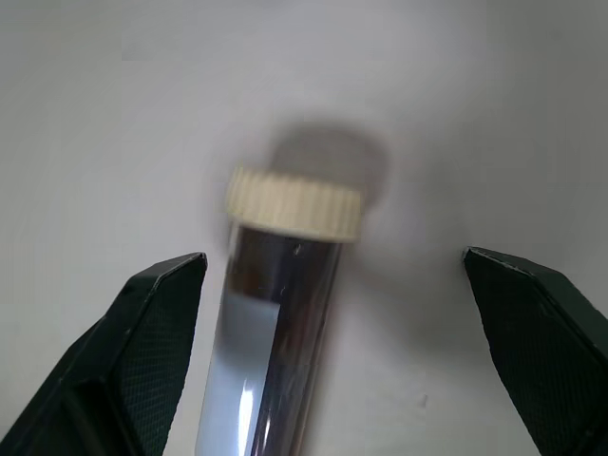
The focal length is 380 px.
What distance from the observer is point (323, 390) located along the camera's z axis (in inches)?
4.24

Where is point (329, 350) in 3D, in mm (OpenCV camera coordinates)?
(8, 36, 107)

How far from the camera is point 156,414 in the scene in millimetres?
69

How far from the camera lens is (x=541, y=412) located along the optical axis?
0.07 metres

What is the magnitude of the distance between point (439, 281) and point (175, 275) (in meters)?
0.07

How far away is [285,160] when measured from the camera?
107 mm

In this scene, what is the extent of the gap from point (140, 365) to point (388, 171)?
7.4 centimetres

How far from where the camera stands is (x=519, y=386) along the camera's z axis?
0.08 meters

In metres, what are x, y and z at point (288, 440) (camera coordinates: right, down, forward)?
(-0.003, 0.054, 0.092)

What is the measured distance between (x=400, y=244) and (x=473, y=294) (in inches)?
0.87

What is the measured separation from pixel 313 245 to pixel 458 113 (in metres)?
0.05

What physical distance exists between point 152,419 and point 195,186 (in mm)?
66

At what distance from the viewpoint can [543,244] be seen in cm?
9.5

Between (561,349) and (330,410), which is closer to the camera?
(561,349)

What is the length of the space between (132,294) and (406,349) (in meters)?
0.07

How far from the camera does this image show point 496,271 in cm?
8.2

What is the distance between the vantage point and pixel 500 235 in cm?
9.7

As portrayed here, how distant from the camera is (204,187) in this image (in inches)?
4.44

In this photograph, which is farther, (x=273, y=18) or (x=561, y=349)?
(x=273, y=18)

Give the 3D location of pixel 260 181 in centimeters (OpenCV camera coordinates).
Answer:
(-0.9, -1.0, 8.6)

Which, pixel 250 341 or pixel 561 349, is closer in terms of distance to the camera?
pixel 561 349
